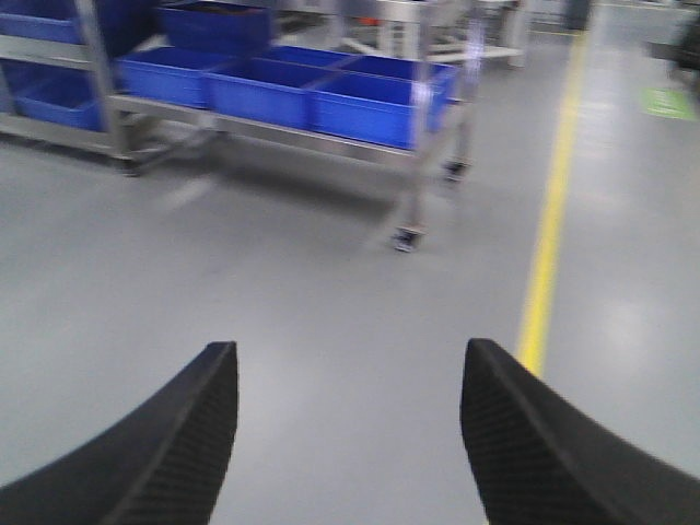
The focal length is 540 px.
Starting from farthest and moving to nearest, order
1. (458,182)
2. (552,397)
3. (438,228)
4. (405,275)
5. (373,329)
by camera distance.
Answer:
(458,182) → (438,228) → (405,275) → (373,329) → (552,397)

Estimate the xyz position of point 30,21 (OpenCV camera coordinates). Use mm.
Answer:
(-1405, -989, 2407)

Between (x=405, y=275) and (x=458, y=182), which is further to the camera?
(x=458, y=182)

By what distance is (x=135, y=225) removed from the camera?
2216 mm

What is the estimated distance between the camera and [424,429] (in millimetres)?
1384

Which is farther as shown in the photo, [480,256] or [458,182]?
[458,182]

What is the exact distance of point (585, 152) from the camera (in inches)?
121.09

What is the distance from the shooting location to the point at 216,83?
7.202 ft

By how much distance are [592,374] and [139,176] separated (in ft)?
6.949

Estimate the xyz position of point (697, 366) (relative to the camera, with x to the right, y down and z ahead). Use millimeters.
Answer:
(1034, 363, 1615)

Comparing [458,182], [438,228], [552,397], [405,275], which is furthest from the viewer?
[458,182]

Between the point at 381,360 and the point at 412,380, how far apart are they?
0.114m

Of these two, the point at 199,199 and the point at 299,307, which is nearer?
the point at 299,307

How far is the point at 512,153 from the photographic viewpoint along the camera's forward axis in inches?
118.84

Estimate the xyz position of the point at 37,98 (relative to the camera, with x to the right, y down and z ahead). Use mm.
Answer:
(-1613, -759, 2837)

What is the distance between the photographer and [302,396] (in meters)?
1.462

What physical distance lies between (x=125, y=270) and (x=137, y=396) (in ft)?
2.062

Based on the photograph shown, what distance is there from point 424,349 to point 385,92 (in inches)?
43.84

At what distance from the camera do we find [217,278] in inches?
75.40

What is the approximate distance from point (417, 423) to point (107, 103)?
195.8cm

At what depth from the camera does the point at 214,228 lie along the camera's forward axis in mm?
2219

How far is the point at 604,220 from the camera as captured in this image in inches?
93.94

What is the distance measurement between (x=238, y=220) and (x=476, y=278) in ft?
3.286
